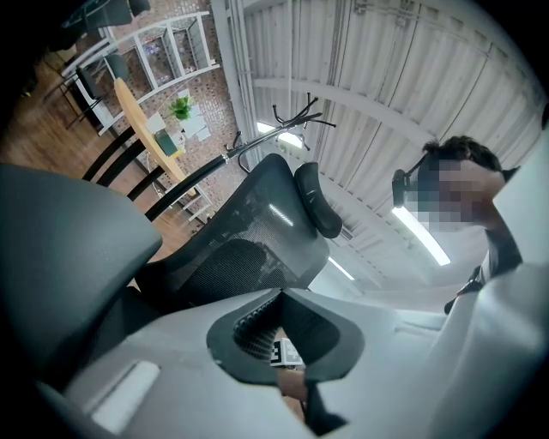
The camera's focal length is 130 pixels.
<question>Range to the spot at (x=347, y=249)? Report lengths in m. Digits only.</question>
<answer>3.40</answer>
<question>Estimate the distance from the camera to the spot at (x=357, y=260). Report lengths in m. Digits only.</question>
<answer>3.25</answer>
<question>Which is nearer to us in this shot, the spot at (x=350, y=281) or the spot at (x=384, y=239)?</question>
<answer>spot at (x=384, y=239)</answer>
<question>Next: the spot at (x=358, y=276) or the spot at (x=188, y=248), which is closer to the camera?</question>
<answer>spot at (x=188, y=248)</answer>
